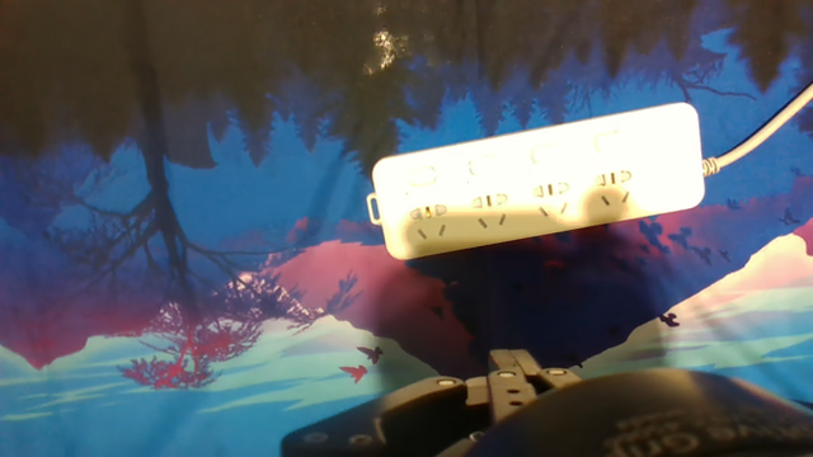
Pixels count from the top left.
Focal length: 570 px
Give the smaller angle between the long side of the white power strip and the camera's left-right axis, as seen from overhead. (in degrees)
11
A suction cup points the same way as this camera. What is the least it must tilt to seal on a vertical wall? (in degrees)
80
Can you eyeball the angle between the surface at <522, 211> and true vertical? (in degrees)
88
